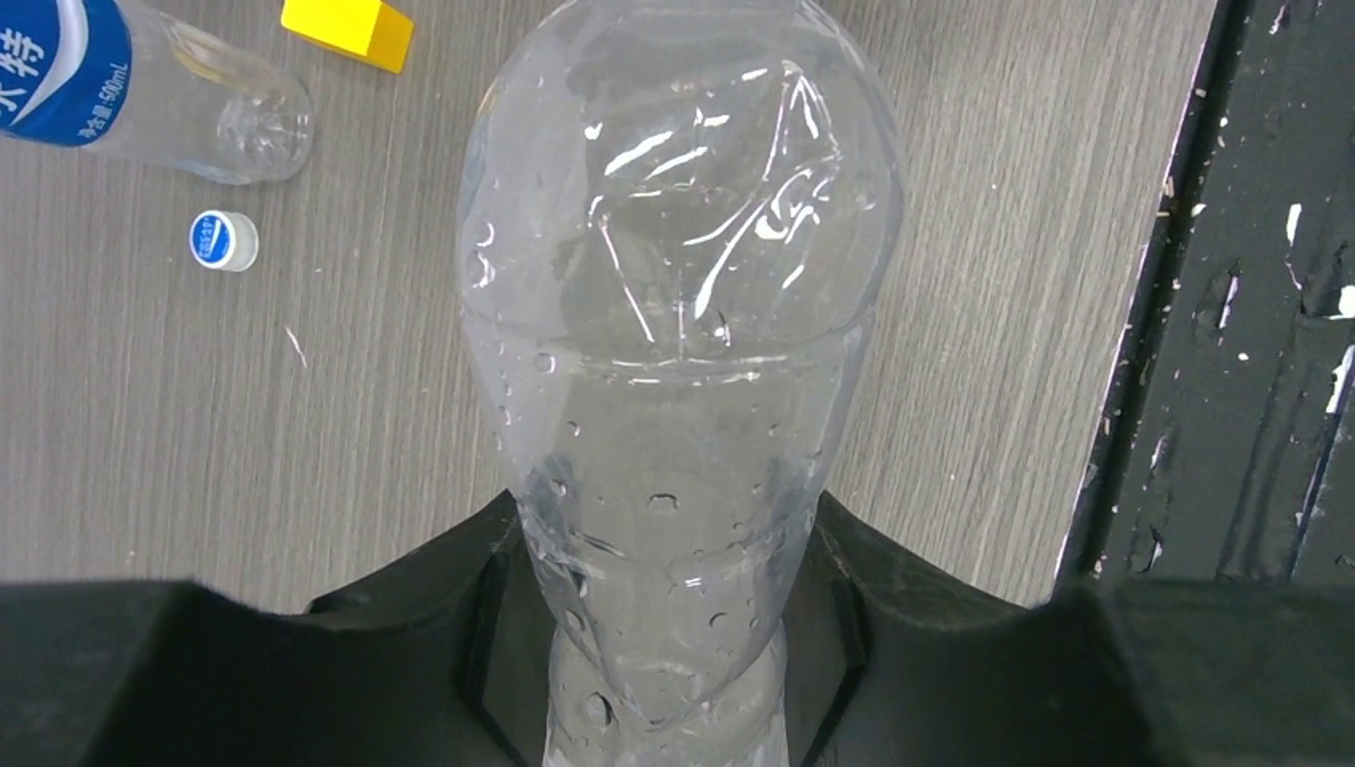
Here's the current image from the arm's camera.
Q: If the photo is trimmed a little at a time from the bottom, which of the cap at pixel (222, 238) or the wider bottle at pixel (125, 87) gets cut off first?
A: the cap
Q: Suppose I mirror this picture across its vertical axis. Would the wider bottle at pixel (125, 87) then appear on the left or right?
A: right
